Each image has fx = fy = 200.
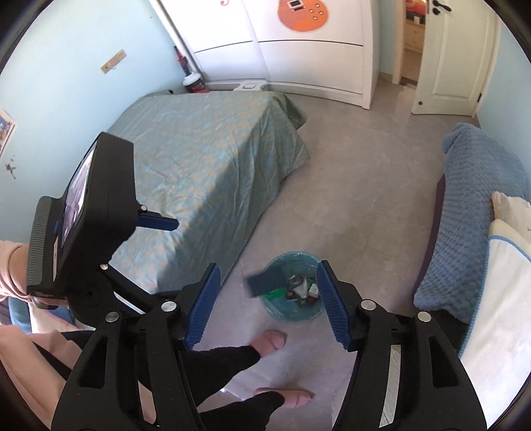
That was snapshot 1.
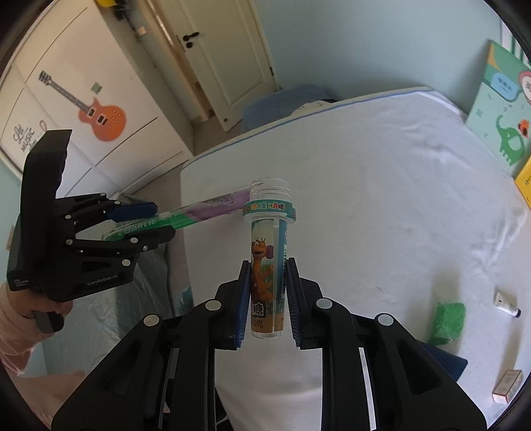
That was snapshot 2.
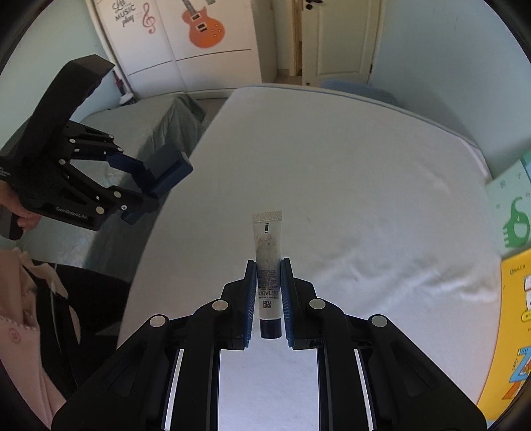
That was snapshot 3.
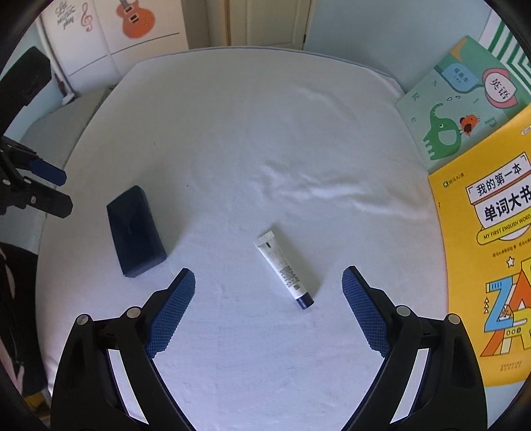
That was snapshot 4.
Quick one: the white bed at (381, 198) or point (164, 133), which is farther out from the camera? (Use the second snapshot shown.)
Point (164, 133)

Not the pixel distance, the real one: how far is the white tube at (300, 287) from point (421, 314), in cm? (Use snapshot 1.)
77.8cm

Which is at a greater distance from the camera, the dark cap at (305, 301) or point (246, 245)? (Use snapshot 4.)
Point (246, 245)

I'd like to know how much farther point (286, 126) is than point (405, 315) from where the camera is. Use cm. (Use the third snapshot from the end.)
19.0cm

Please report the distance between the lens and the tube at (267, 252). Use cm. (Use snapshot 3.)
12.9cm

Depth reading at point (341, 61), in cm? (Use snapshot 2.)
68.4cm

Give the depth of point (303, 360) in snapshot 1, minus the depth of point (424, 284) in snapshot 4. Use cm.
53.6cm

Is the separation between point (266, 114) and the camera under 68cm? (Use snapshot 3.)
Yes

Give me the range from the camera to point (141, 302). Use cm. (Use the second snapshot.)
77.5cm

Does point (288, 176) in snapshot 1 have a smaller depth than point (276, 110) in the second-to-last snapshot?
No

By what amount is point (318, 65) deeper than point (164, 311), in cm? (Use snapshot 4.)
26.3cm

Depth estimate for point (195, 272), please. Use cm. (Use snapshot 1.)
71.6cm

